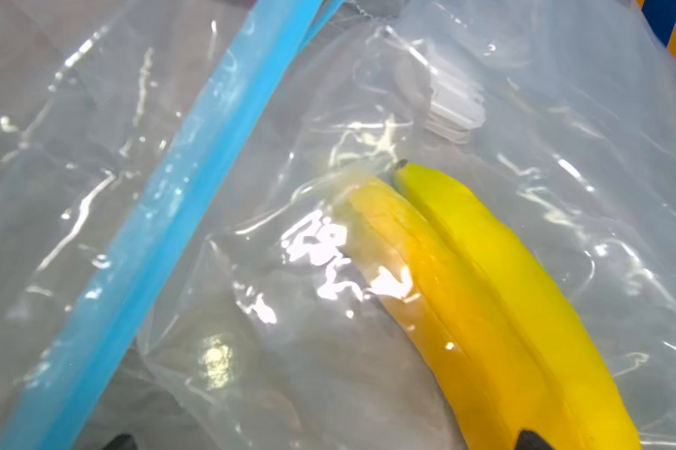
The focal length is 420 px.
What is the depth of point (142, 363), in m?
0.133
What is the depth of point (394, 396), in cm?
16.4
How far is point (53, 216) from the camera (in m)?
0.136
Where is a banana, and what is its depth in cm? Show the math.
Position in the image: (484, 315)
Edge pixels: (442, 390), (582, 328)
Size in pixels = sqrt((582 - 442)**2 + (390 - 328)**2) = 153 px
Real size ~ 5.9 cm
Distance = focal length * real size / size in pixels = 420 * 5.9 / 153 = 16.2 cm
